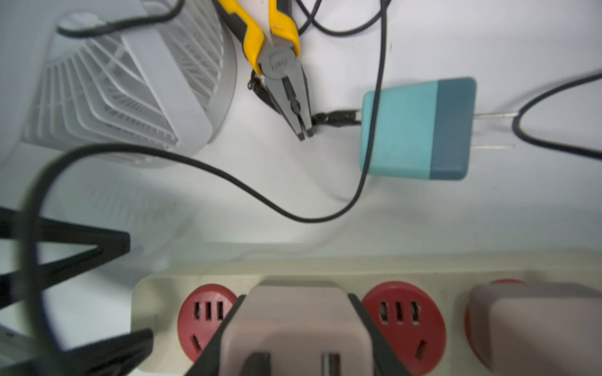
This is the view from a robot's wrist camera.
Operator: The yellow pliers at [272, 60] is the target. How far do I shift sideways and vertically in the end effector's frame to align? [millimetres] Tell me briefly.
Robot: You'd move 15 millimetres to the left and 94 millimetres up.
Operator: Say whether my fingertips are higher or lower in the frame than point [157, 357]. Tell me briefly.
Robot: In the frame, the fingertips appear higher than point [157, 357].
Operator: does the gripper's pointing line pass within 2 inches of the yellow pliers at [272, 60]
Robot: no
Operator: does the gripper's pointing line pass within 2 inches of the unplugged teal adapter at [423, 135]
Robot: no
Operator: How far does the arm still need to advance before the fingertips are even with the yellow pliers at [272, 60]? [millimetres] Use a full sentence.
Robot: For the fingertips to be even with the yellow pliers at [272, 60], the arm must advance 82 millimetres.
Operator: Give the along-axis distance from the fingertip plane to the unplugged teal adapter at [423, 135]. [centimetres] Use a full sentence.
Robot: Looking down the gripper's axis, the fingertips are behind the unplugged teal adapter at [423, 135] by 3.2 centimetres.
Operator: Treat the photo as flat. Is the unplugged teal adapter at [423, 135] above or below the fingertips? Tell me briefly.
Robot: In the photo, the unplugged teal adapter at [423, 135] is above the fingertips.
